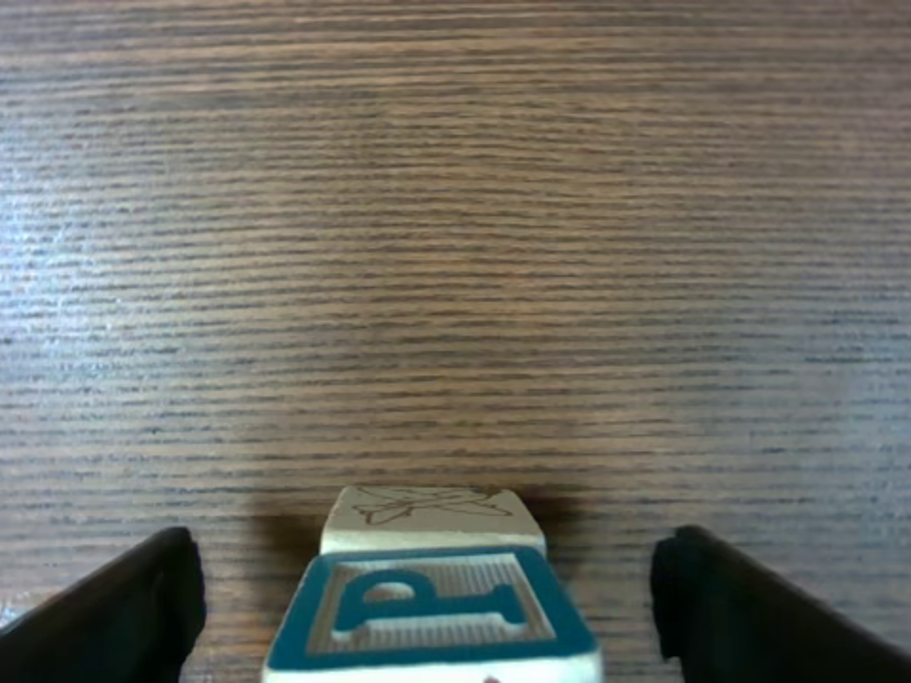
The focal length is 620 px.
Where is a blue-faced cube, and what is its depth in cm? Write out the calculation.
Position in the image: (456, 615)
Opposite edges: (287, 614), (579, 614)
Size in pixels = 579 - 287 = 292 px
Physical size ≈ 2.9 cm
Depth = focal length · physical size / size in pixels = 620 · 2.9 / 292 = 6.2 cm
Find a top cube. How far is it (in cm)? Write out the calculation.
Position in the image: (388, 518)
Opposite edges: (327, 519), (534, 519)
Size in pixels = 534 - 327 = 207 px
Physical size ≈ 3.1 cm
Depth = focal length · physical size / size in pixels = 620 · 3.1 / 207 = 9.3 cm
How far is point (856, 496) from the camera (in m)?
0.114
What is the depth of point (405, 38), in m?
0.111
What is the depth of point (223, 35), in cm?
11.0
